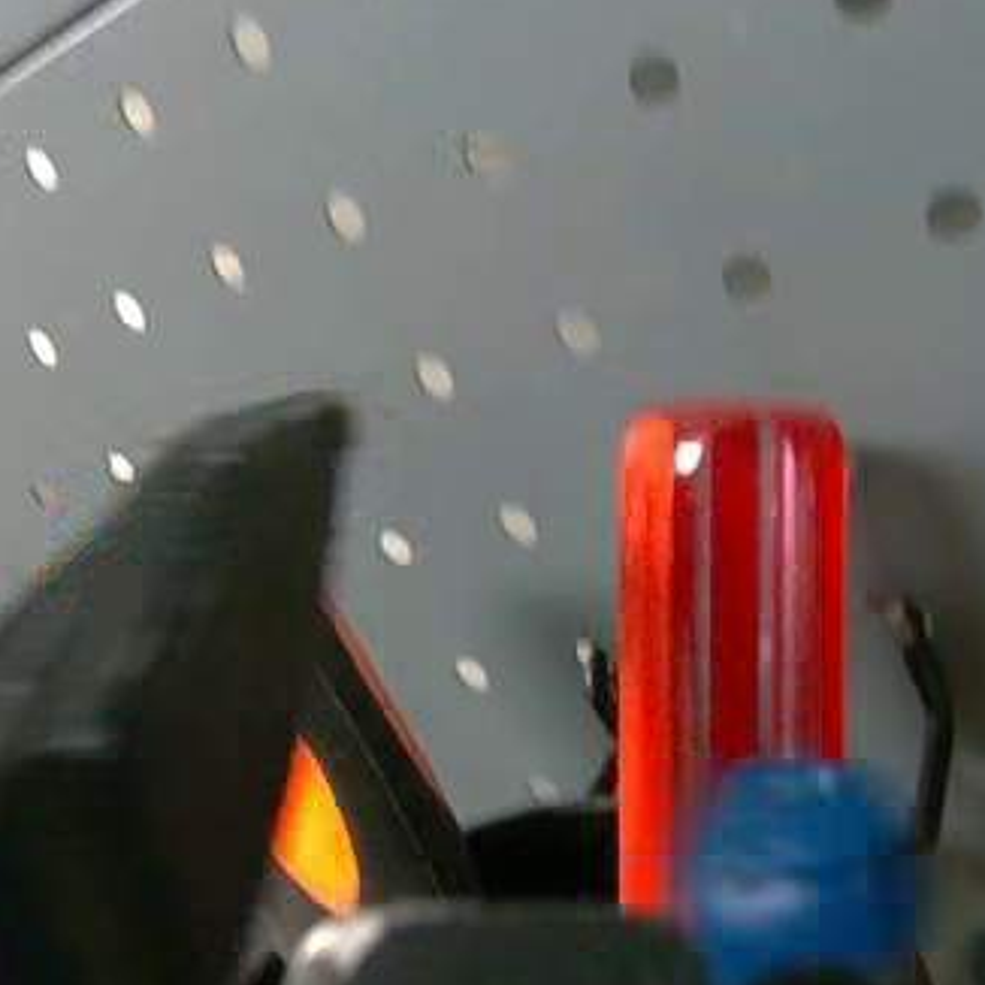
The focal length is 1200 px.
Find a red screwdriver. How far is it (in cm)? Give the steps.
Pixel: (732, 596)
Edges: (617, 657), (847, 657)
Apparent size = 847 − 617 = 230 px
Actual size ≈ 2.4 cm
Distance = focal length × actual size / apparent size = 1200 × 2.4 / 230 = 12.5 cm
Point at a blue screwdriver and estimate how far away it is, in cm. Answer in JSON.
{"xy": [790, 868], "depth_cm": 10.5}
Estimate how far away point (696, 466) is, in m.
0.123
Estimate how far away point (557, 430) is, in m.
0.163
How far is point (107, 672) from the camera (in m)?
0.067
